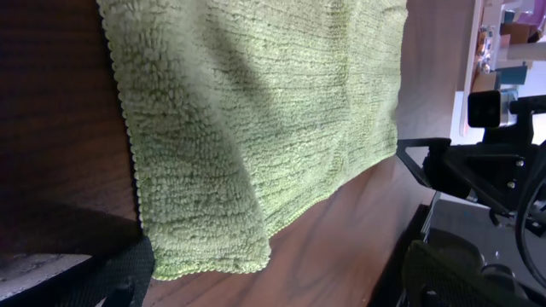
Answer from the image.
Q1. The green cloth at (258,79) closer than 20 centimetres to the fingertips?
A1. Yes

